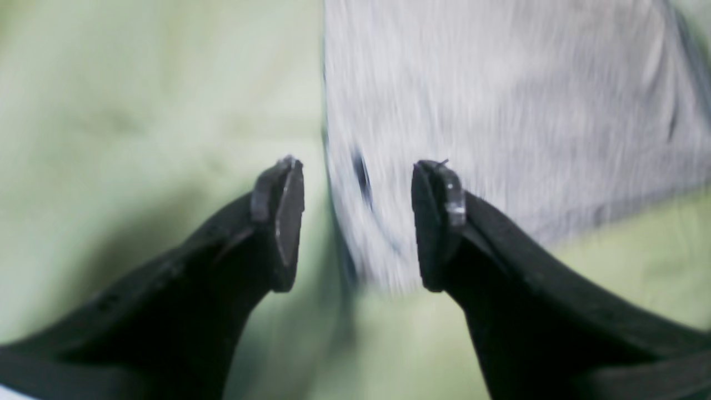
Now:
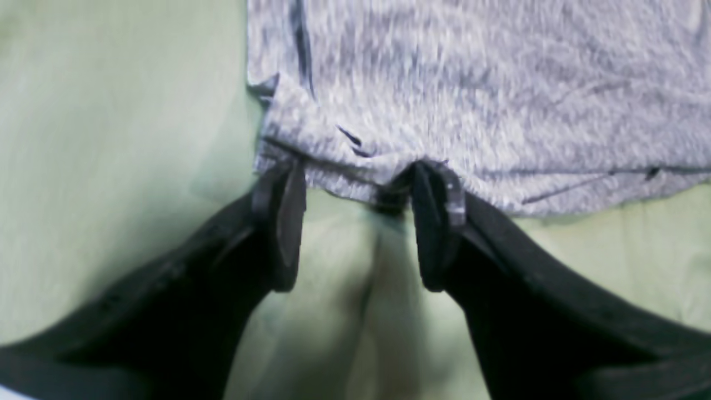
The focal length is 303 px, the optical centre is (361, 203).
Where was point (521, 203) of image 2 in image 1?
hidden
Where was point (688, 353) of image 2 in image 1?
on the gripper
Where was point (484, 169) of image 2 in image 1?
hidden
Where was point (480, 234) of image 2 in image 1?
on the gripper
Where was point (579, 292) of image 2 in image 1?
on the gripper
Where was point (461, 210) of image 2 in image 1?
on the gripper
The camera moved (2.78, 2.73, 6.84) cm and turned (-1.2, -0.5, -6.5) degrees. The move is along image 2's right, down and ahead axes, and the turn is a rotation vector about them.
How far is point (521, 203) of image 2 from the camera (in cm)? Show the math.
Same point in image 1: hidden, so can't triangulate
Depth by eye ≈ 14.8 cm
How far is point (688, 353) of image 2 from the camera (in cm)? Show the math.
Same point in image 1: it moves with the camera, so can't triangulate
Depth by eye ≈ 4.3 cm
